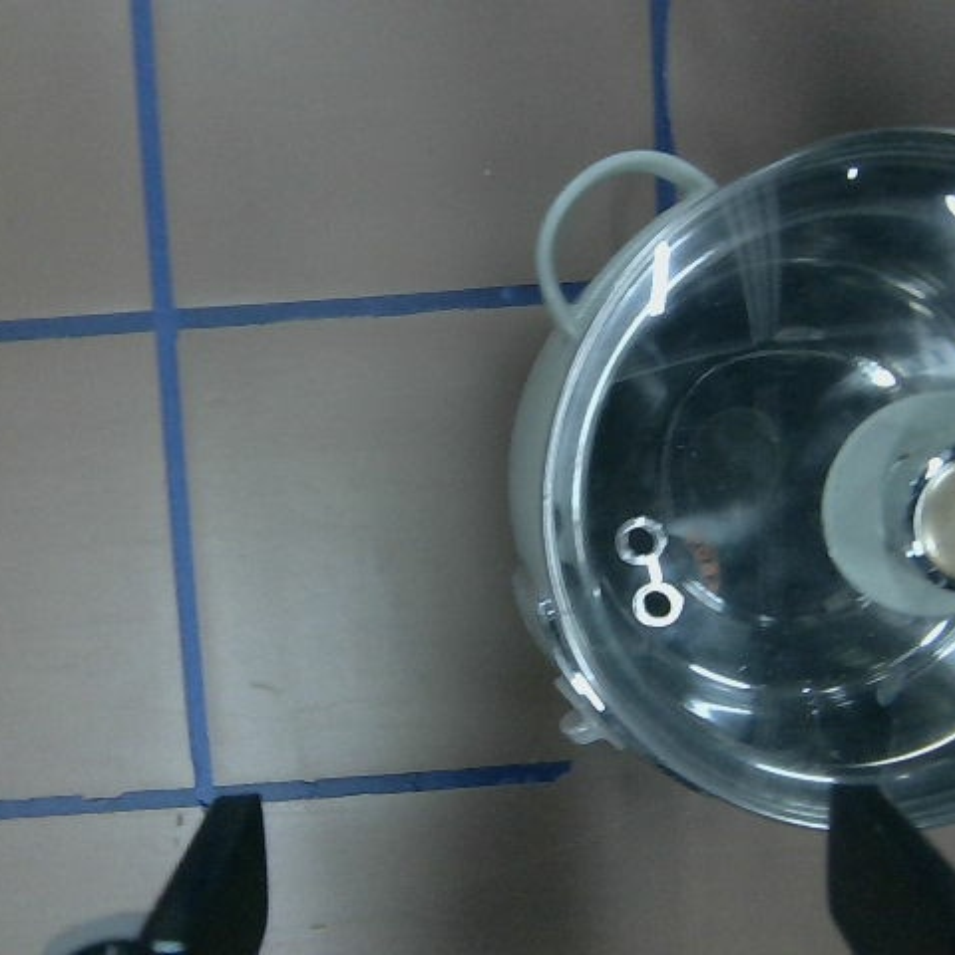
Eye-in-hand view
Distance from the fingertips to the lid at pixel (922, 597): 6.9 inches.
